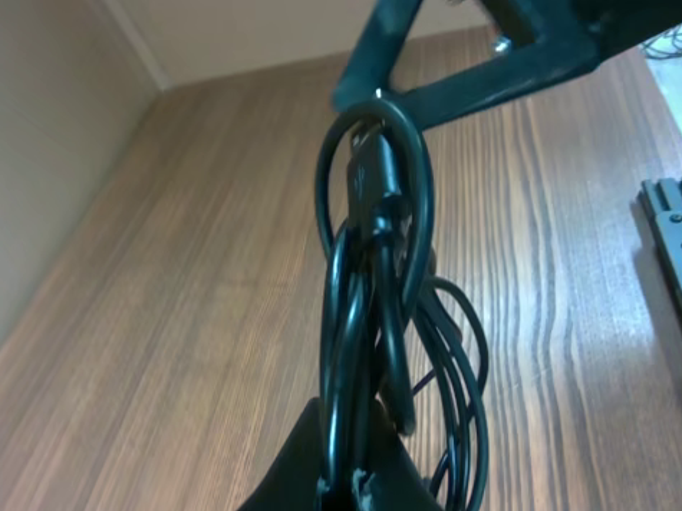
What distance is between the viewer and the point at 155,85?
908 millimetres

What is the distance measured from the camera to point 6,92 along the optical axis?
62.7 cm

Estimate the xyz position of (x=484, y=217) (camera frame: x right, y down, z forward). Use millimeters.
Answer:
(153, -40, 492)

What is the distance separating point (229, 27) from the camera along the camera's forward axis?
0.81m

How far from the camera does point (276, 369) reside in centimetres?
45.0

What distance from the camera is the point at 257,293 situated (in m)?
0.52

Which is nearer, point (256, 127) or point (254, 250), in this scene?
point (254, 250)

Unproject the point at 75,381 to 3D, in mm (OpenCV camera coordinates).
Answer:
(-292, 138, 513)

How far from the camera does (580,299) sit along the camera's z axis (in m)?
0.41

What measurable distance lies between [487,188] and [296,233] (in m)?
0.23

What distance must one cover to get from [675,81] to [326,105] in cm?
165.6

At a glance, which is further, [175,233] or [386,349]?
[175,233]

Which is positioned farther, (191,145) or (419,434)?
(191,145)

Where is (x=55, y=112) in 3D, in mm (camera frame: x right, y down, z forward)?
(-426, -213, 695)

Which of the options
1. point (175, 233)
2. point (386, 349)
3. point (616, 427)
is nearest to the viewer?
point (386, 349)

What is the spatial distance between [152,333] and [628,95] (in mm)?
620

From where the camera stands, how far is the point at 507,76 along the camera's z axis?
117mm

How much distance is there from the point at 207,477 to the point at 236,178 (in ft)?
1.31

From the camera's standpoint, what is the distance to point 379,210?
0.10 metres

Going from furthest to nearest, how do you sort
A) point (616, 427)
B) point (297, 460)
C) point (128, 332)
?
point (128, 332), point (616, 427), point (297, 460)

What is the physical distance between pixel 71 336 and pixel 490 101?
23.11 inches

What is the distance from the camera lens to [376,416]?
8.3 centimetres
